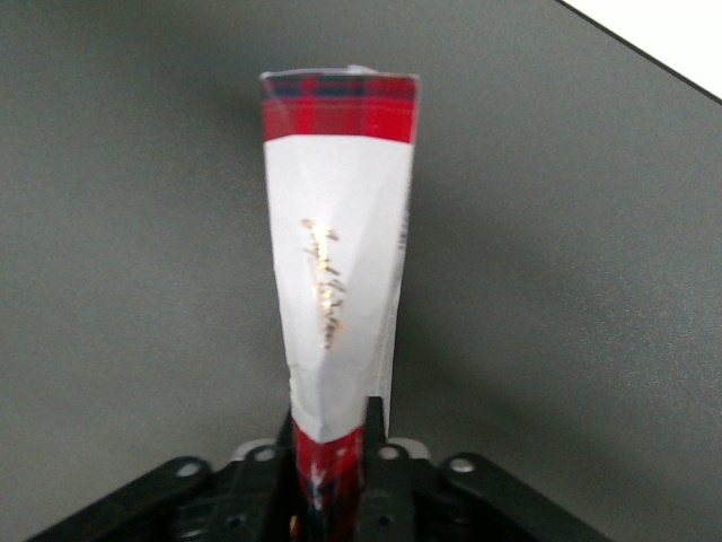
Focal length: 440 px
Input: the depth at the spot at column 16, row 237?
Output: 21 centimetres
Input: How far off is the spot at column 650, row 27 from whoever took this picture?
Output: 21 centimetres
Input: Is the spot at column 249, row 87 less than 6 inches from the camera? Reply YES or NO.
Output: NO
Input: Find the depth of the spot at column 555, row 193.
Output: 21 centimetres
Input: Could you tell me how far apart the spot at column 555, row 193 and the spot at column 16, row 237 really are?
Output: 26 centimetres
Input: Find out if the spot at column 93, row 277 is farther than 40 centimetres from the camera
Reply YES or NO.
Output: NO
